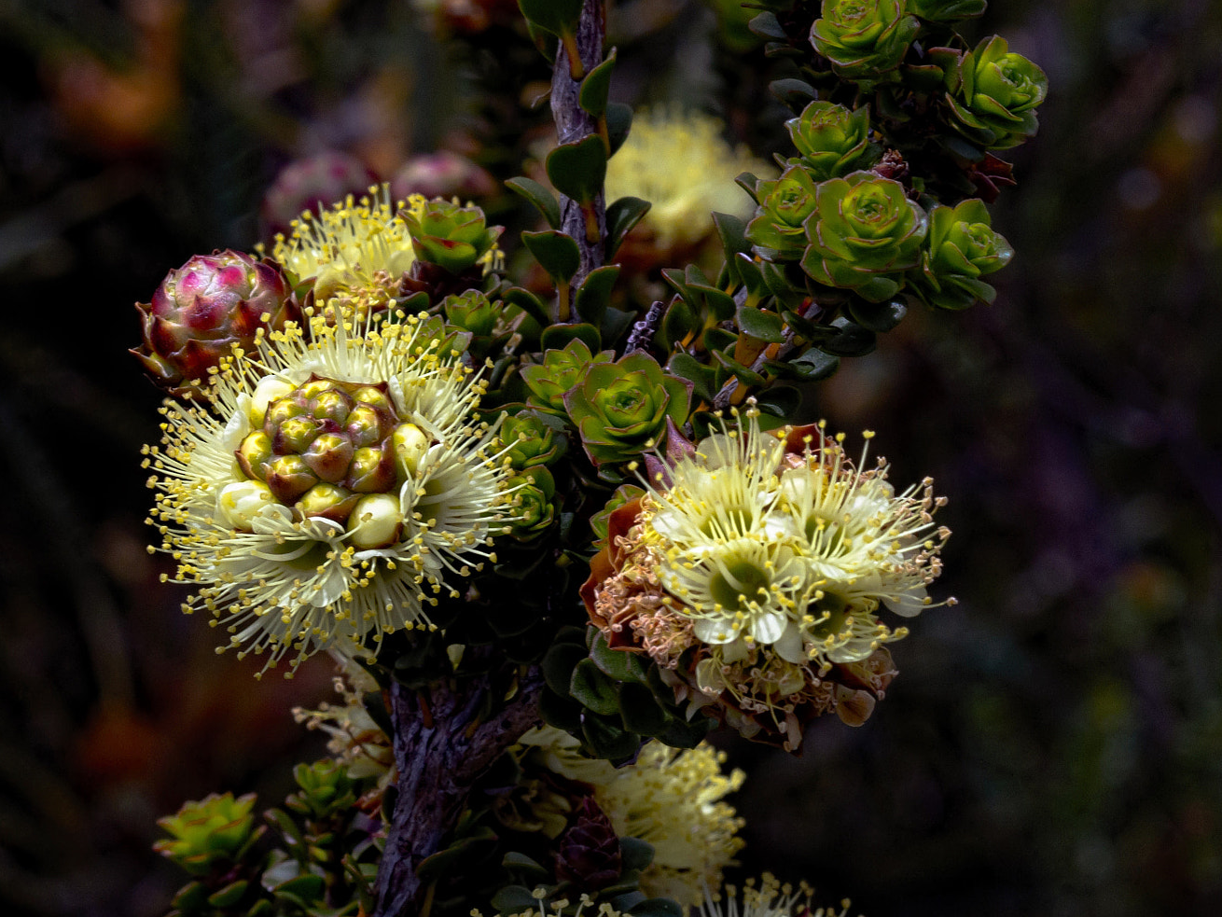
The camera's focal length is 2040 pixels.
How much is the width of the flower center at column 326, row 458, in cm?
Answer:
1.6 cm
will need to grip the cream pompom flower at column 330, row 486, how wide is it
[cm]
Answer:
3.2 cm
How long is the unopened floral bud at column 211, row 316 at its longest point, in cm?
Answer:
1.5 cm
